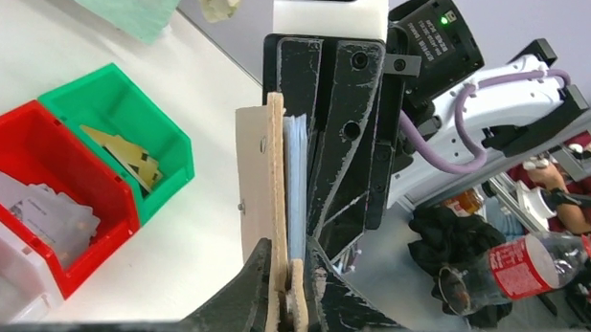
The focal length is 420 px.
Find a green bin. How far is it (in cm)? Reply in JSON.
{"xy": [102, 102], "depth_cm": 57.4}
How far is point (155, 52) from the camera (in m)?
0.71
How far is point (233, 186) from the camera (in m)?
0.68
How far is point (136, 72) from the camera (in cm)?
66.2
